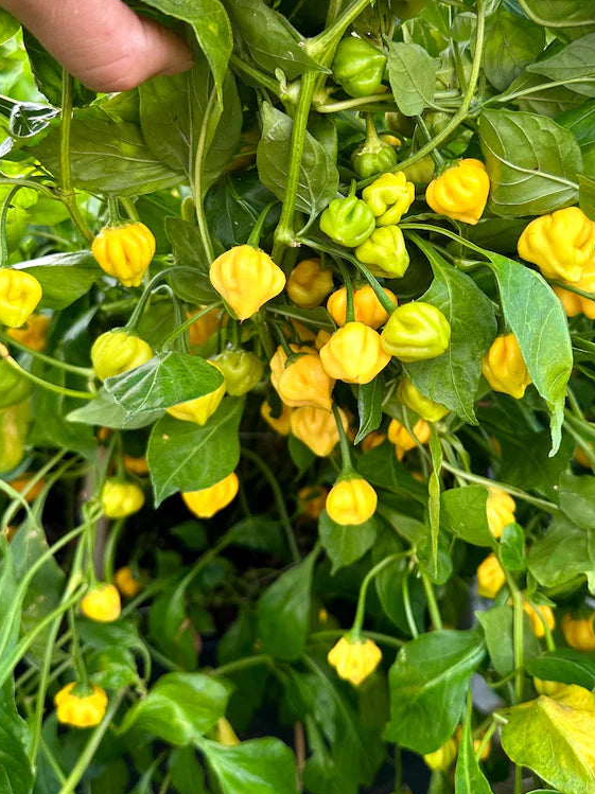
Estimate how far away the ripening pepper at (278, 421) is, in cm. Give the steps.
Opposite edges: (261, 404), (290, 432)
True span ≈ 2.2 cm
Span in the image = √((290 − 261)² + (432 − 404)²) = 40 px
Focal length ≈ 840 px
Depth = focal length × true span ÷ span in the image = 840 × 2.2 ÷ 40 = 46.2 cm
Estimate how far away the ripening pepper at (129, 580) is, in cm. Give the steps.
Opposite edges: (118, 569), (135, 596)
True span ≈ 2.3 cm
Span in the image = √((135 − 118)² + (596 − 569)²) = 32 px
Depth = focal length × true span ÷ span in the image = 840 × 2.3 ÷ 32 = 60.4 cm
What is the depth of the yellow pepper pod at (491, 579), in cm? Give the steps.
Opposite edges: (491, 554), (491, 599)
True span ≈ 2.4 cm
Span in the image = 599 − 554 = 45 px
Depth = focal length × true span ÷ span in the image = 840 × 2.4 ÷ 45 = 44.8 cm
